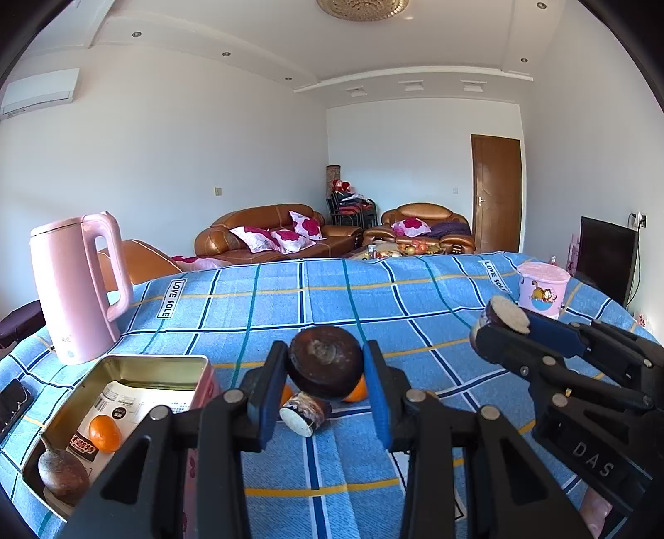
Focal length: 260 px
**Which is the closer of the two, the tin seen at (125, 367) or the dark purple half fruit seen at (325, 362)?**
the dark purple half fruit

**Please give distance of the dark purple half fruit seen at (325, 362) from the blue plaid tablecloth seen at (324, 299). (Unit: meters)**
0.29 metres

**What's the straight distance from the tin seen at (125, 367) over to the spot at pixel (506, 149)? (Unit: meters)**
4.77 metres

